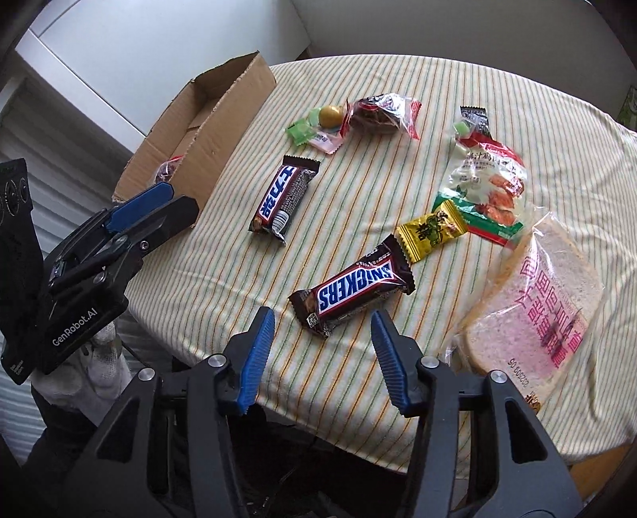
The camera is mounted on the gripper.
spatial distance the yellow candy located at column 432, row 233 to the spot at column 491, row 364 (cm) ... 9.5
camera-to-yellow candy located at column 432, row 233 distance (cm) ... 15.6
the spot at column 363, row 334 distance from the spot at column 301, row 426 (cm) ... 9.6
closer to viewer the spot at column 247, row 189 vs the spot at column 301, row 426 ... spot at column 301, row 426
